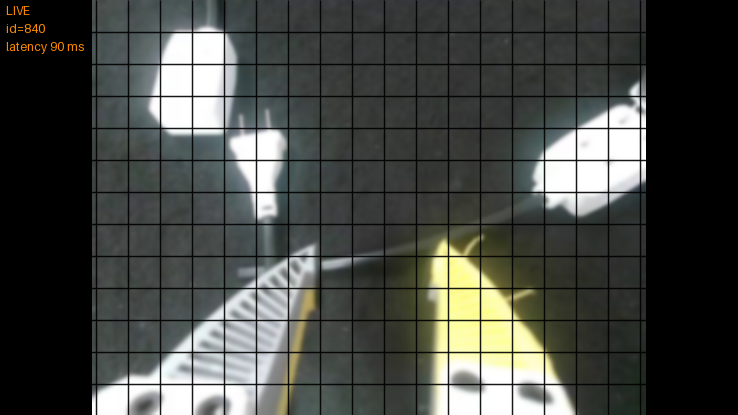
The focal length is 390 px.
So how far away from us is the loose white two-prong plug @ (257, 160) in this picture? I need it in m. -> 0.179 meters
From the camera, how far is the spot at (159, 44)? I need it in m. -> 0.227 meters
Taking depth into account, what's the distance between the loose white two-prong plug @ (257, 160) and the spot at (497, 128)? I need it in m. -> 0.116 meters
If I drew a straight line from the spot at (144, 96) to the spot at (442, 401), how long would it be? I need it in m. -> 0.213 meters
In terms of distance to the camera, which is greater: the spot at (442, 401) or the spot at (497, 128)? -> the spot at (497, 128)
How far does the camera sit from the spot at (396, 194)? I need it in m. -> 0.184 meters
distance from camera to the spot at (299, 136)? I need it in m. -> 0.199 meters
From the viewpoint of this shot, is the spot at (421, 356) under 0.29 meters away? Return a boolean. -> true
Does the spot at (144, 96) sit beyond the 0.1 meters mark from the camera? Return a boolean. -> true
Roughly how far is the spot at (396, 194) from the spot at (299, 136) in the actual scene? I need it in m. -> 0.058 meters
